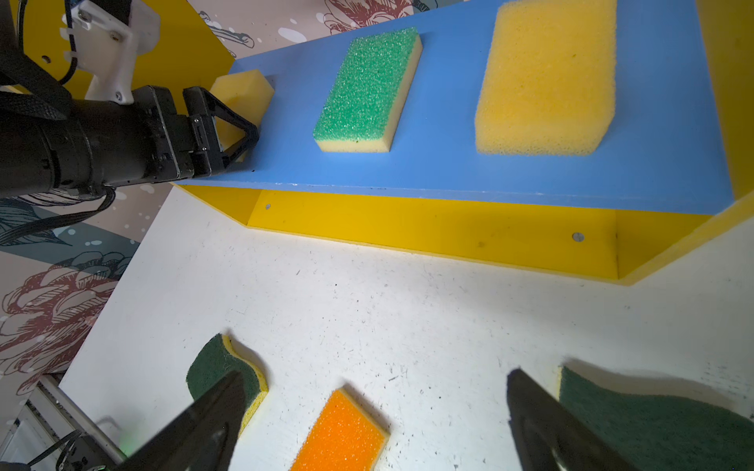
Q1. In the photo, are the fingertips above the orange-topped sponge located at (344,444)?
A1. Yes.

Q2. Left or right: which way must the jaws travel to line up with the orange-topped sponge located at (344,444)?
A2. My answer: left.

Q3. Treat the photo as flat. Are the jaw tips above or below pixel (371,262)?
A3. In the photo, the jaw tips are below pixel (371,262).

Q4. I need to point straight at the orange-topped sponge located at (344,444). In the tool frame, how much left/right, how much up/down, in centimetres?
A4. In the tool frame, pointing the fingers straight at the orange-topped sponge located at (344,444) calls for a shift of 2.9 cm left and 20.2 cm down.

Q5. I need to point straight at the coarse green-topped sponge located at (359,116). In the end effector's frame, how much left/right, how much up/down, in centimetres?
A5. It's 1.0 cm left and 6.8 cm up in the gripper's frame.

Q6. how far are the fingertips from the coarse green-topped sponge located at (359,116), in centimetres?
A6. It measures 18.5 cm.

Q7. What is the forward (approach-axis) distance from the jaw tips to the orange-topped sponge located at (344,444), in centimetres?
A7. Still 8.1 cm.

